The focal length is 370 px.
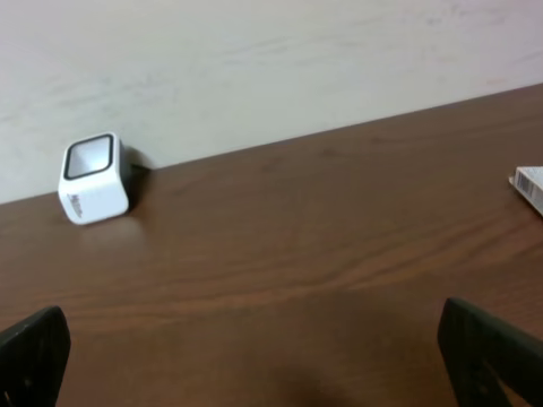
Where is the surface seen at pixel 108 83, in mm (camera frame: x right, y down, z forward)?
(-247, -182, 536)

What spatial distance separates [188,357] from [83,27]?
467 millimetres

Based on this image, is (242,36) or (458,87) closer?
(242,36)

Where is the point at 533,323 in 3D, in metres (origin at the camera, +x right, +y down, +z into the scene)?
(0.180, 0.083, 0.263)

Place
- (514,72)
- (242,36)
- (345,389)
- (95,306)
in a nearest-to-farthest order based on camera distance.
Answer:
(345,389), (95,306), (242,36), (514,72)

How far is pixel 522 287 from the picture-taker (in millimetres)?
288

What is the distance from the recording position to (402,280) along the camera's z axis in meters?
0.32

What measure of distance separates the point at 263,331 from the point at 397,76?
449 mm

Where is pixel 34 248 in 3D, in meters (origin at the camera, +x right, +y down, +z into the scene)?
(-0.326, 0.061, 0.482)

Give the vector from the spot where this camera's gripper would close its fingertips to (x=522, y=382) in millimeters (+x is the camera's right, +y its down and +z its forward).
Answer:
(54, 0, -22)

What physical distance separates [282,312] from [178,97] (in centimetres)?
38.5

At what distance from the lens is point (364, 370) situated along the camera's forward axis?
257mm

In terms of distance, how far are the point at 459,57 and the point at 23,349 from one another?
2.109ft

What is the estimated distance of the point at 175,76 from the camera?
53.9cm

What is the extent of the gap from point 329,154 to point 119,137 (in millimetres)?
311

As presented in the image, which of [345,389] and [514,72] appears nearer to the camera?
[345,389]

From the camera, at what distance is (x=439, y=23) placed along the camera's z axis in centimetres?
53.4

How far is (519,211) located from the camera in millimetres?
360

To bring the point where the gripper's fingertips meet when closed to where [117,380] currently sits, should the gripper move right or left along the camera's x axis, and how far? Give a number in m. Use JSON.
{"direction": "left", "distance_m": 0.117}

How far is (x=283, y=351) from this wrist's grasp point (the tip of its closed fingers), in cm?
20.2

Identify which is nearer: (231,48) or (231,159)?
(231,48)

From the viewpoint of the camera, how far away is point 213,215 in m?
0.46

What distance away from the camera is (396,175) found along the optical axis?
454 millimetres

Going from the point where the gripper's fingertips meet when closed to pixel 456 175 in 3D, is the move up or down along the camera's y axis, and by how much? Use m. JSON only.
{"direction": "up", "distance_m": 0.066}

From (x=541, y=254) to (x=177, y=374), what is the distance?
12.14 inches

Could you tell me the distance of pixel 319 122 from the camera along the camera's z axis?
598mm

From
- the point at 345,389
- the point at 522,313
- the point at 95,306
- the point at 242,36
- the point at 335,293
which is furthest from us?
the point at 242,36
